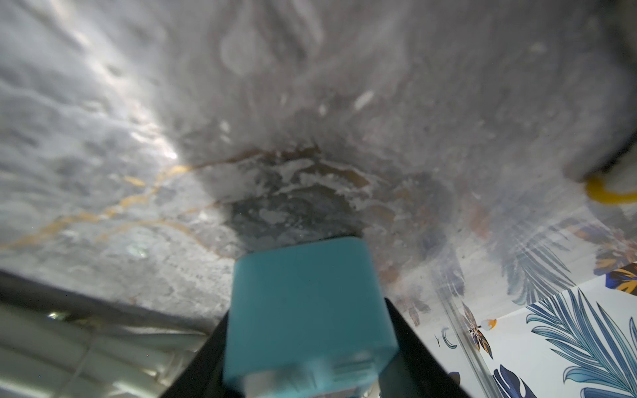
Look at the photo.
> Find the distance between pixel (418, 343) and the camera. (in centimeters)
Depth: 7.2 centimeters.
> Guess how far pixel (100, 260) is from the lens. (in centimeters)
Roughly 6.1 centimeters.
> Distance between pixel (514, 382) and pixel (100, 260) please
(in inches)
Around 32.6 inches.
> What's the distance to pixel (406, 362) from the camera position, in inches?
Close to 2.7 inches.
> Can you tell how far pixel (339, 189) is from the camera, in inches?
Pixel (339, 189) sits about 2.2 inches away.
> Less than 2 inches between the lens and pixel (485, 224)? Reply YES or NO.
NO
